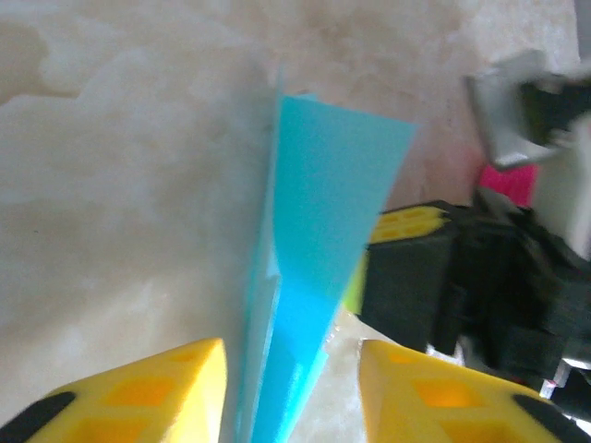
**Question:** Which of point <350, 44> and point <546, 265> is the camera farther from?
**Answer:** As for point <350, 44> and point <546, 265>, the farther away is point <350, 44>.

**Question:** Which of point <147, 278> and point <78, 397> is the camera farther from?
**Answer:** As for point <147, 278> and point <78, 397>, the farther away is point <147, 278>.

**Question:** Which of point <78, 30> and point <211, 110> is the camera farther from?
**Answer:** As for point <78, 30> and point <211, 110>, the farther away is point <211, 110>.

